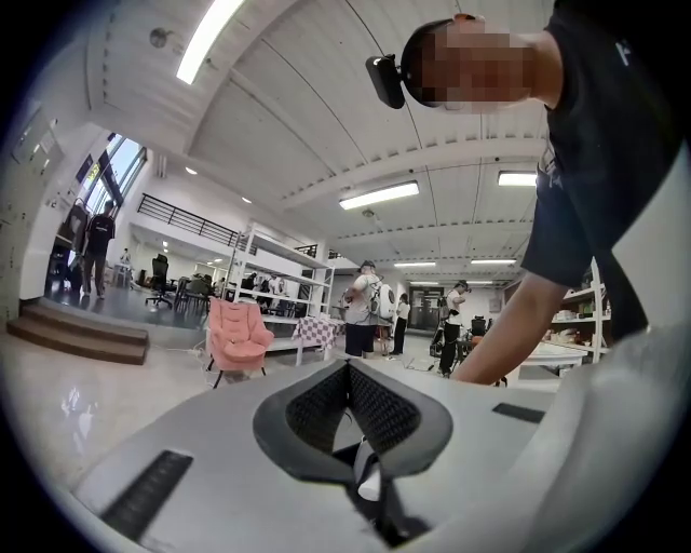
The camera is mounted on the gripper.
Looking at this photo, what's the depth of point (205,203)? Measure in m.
5.5 m
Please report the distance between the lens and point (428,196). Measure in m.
2.4 m
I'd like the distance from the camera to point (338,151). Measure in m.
1.9 m
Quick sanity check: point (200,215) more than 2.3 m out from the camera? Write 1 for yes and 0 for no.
1
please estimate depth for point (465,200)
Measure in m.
2.3 m
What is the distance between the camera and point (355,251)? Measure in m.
5.4 m
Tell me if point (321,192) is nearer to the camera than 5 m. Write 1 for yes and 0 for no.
1
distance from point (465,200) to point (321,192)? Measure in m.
2.5 m
